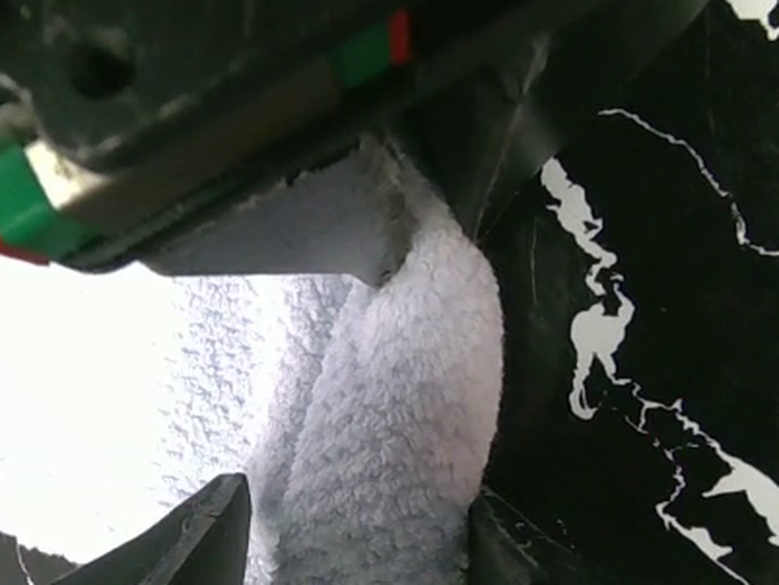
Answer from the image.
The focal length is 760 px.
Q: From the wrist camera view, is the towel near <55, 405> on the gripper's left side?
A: Yes.
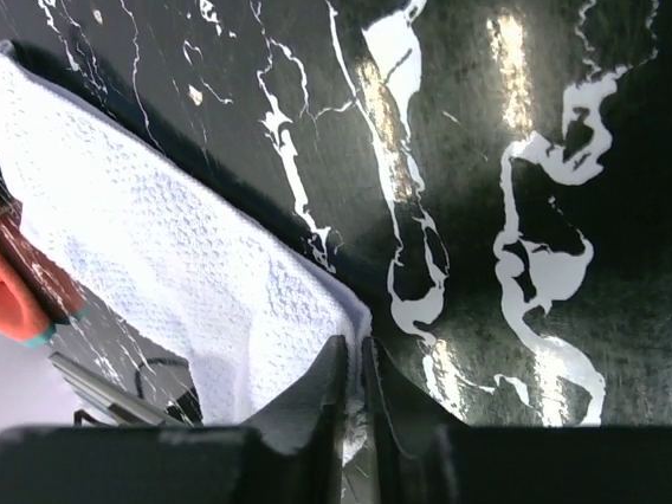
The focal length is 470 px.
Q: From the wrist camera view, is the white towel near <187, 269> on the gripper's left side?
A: Yes.
